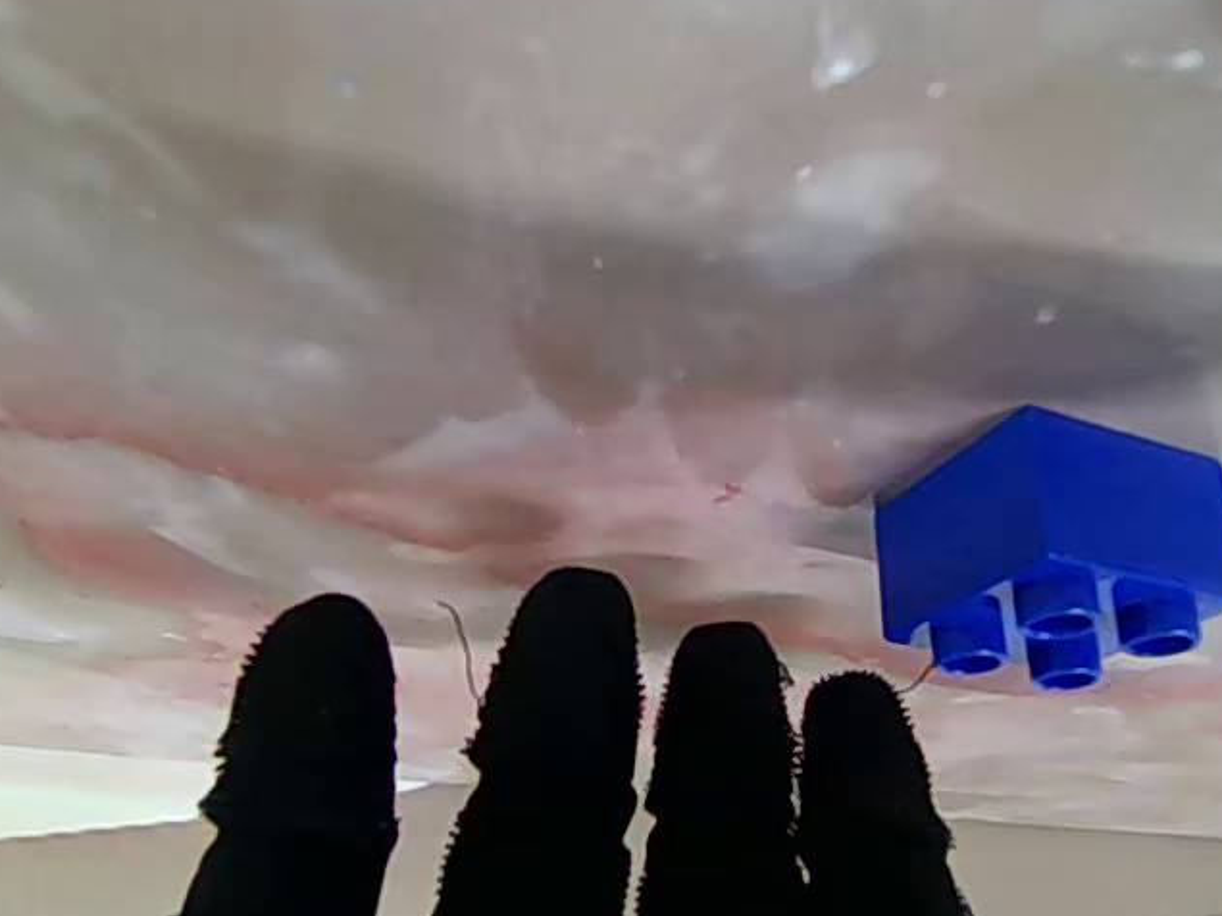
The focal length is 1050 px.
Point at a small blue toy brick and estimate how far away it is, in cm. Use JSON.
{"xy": [1063, 534], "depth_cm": 12.1}
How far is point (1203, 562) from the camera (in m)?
0.128
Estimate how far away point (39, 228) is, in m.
0.103
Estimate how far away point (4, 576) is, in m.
0.182
